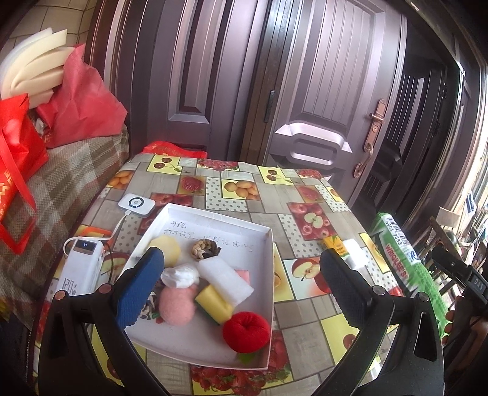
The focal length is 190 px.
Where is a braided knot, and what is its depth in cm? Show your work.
Position in the image: (205, 248)
Edges: (191, 251), (217, 245)
Apparent span = √((217 − 191)² + (251 − 245)²) = 27 px
True span ≈ 5.4 cm
Distance = focal length × true span ÷ apparent span = 190 × 5.4 ÷ 27 = 38.0 cm
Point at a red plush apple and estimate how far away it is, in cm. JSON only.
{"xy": [246, 332], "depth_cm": 21.3}
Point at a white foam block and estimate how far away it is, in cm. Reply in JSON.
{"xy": [226, 280], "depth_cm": 27.2}
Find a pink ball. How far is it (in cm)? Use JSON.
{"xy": [178, 306], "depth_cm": 23.4}
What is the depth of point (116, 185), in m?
0.48
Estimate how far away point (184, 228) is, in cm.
41.7
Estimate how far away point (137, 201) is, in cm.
43.5
